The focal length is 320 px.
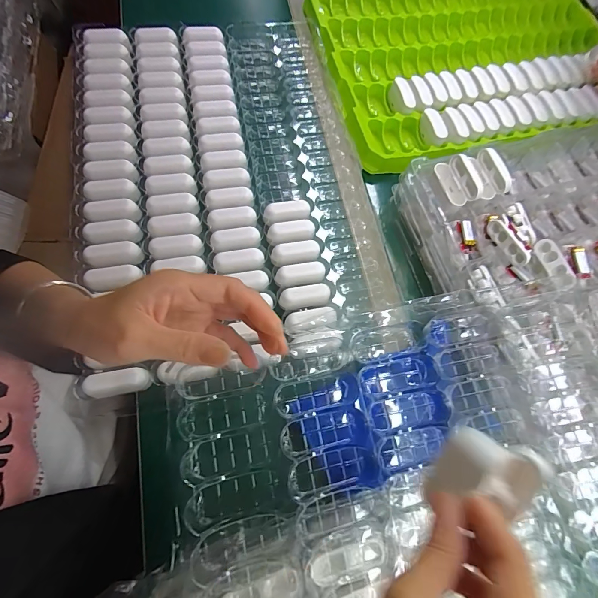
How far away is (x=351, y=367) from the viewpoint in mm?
311

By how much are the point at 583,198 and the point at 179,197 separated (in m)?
0.573

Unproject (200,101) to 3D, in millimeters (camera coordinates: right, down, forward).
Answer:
(-147, -295, 481)

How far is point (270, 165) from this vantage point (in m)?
0.482

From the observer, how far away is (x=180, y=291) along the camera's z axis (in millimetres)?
211

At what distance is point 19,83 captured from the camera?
799 millimetres

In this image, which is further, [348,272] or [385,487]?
[348,272]

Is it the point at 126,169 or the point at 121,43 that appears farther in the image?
the point at 121,43

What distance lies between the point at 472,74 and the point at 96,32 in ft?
1.990

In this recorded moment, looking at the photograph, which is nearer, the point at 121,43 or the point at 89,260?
the point at 89,260

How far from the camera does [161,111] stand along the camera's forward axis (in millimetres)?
466

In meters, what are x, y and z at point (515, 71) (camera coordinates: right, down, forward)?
(0.372, -0.391, 0.545)

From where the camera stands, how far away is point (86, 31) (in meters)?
0.488

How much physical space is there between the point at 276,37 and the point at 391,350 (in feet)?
1.902

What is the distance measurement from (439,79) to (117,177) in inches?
20.82

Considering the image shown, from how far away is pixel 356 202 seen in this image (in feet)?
1.534

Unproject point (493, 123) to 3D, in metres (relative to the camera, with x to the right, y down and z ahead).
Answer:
(0.314, -0.285, 0.516)

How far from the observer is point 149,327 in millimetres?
201

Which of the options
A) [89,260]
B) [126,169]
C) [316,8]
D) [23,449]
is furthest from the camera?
[316,8]

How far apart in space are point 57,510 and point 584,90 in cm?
91.4

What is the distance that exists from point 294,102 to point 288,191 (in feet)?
0.571

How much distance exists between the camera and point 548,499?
11.47 inches

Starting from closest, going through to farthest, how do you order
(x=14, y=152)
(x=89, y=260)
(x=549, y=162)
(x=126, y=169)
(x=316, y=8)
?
1. (x=89, y=260)
2. (x=126, y=169)
3. (x=549, y=162)
4. (x=316, y=8)
5. (x=14, y=152)
